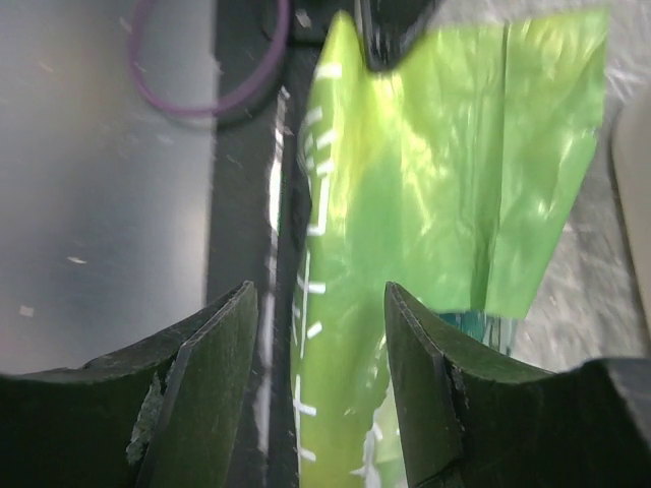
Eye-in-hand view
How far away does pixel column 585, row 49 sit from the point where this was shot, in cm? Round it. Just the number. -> 15
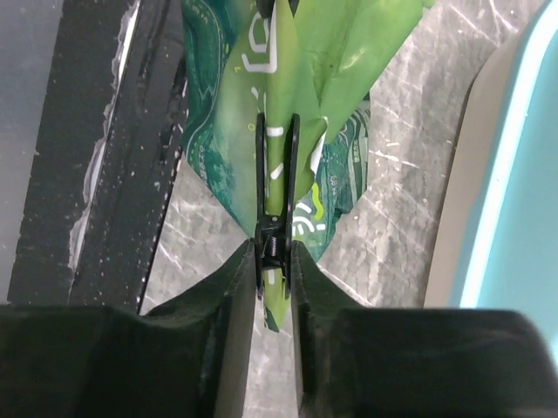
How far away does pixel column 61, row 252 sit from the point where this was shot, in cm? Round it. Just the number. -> 31
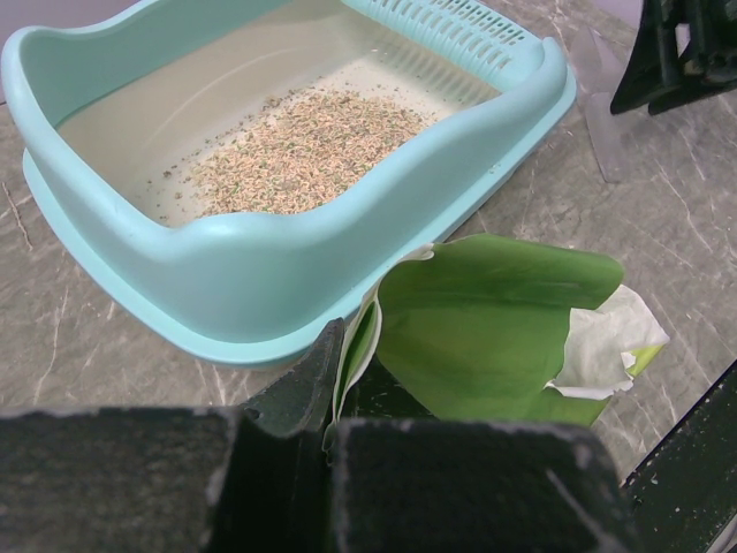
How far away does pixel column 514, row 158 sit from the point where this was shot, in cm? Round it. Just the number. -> 38
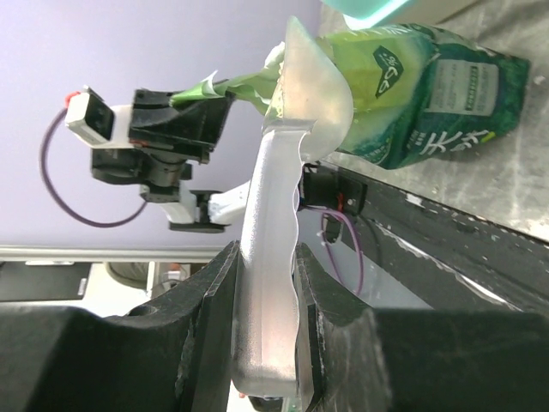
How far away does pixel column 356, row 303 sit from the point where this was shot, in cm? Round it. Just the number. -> 8
